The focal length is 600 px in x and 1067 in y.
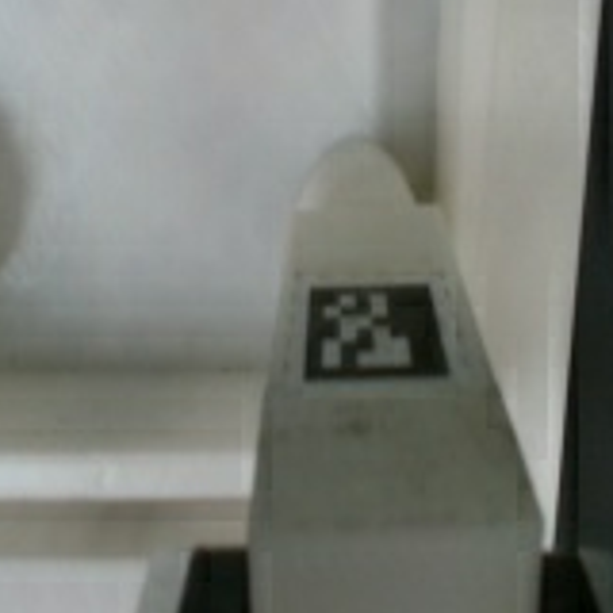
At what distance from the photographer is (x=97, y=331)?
167 millimetres

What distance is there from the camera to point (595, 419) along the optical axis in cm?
17.0

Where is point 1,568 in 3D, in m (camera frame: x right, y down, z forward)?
(-0.071, 0.034, 0.148)

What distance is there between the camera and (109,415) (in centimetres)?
15.2

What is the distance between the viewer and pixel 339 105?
5.99 inches

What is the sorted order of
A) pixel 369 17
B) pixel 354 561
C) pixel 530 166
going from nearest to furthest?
pixel 354 561 < pixel 530 166 < pixel 369 17

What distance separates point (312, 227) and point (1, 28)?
0.305 feet

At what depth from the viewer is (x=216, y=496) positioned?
150 millimetres

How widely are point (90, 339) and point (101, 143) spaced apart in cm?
3.1

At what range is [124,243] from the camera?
0.161 m

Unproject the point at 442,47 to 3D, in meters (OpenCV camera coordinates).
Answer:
(0.033, -0.035, 0.145)

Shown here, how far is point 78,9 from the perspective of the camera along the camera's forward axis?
0.490ft

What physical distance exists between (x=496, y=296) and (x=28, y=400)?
0.381 feet

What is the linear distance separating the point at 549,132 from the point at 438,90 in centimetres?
3.2

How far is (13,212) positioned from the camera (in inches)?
6.31

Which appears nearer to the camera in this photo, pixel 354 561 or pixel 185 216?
pixel 354 561

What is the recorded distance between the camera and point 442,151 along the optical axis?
0.144 metres

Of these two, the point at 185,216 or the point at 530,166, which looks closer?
the point at 530,166

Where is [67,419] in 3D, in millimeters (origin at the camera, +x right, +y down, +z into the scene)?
(-58, 15, 153)

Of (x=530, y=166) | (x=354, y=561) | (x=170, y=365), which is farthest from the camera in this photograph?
(x=170, y=365)

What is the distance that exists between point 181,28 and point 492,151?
0.077 m

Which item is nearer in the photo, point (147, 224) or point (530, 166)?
point (530, 166)

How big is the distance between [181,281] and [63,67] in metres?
0.041
